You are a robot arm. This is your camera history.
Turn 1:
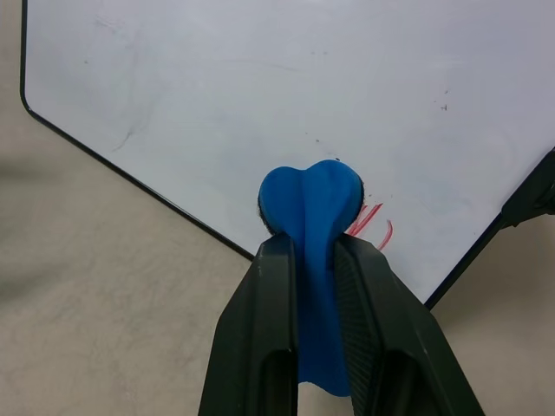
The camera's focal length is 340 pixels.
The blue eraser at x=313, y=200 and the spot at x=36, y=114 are 24 cm apart.
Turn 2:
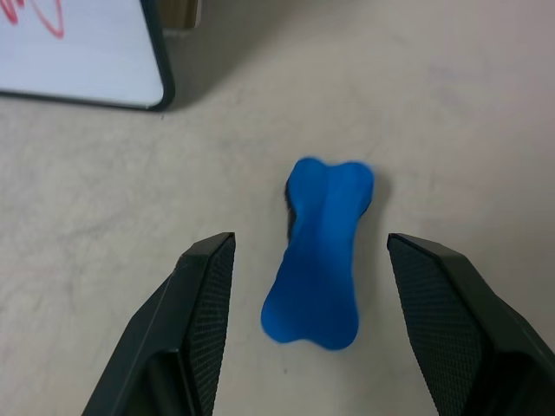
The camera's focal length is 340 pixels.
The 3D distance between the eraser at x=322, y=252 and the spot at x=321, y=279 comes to 1 cm.
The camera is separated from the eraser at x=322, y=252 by 13 cm.
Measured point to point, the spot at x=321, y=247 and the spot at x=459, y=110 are 10 cm apart.
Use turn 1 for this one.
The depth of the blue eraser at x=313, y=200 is 10 cm.
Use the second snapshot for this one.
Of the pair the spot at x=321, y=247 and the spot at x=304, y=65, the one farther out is the spot at x=304, y=65.
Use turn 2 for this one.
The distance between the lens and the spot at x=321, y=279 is 12 cm.
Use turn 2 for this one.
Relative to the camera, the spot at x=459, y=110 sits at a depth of 16 cm.
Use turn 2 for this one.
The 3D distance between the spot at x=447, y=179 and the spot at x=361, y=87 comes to 6 cm.
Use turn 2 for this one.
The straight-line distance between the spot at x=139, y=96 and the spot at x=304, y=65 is 8 cm.
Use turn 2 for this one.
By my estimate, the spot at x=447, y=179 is 15 cm from the camera.
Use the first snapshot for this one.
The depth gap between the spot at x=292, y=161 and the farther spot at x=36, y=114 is 6 cm.
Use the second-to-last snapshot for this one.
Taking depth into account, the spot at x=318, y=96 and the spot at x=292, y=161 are 3 cm apart.
